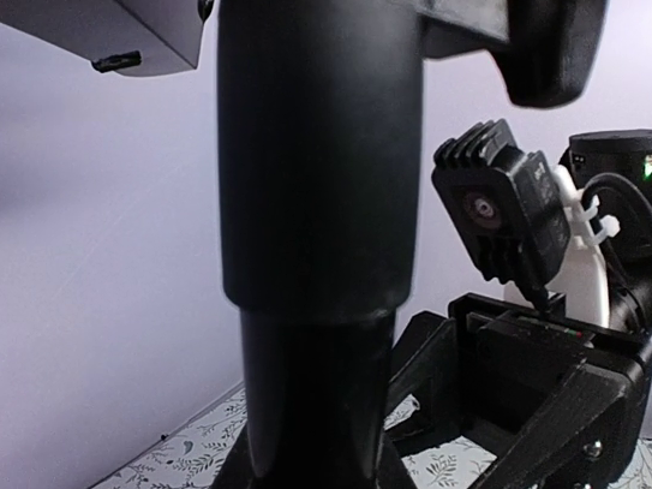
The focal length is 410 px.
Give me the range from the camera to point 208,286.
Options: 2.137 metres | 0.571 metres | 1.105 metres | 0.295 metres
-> 0.571 metres
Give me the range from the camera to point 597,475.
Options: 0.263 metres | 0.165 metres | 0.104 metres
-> 0.104 metres
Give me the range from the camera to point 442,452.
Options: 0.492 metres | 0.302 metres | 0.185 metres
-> 0.492 metres
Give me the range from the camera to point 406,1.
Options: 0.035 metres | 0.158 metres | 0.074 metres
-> 0.035 metres
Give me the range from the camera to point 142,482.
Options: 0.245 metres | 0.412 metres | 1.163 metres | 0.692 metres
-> 0.412 metres
